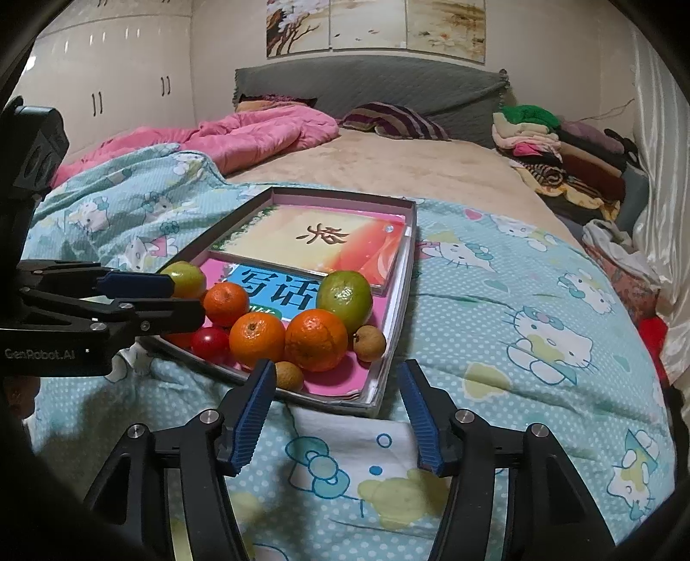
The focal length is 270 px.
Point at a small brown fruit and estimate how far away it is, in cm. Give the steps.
Position in the image: (367, 341)
Endpoints: (360, 327), (377, 359)
Size in the image = √((377 − 360)² + (359 − 327)²) = 36 px
Physical size ≈ 2.4 cm
Distance from the camera = focal length × physical size / size in the image = 270 × 2.4 / 36 = 18.0 cm
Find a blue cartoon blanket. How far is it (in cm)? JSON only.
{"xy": [513, 322], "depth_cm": 19.8}
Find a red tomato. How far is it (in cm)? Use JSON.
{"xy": [209, 341], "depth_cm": 16.5}
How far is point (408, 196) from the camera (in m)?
0.457
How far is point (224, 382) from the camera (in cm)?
14.7
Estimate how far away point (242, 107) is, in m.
1.689
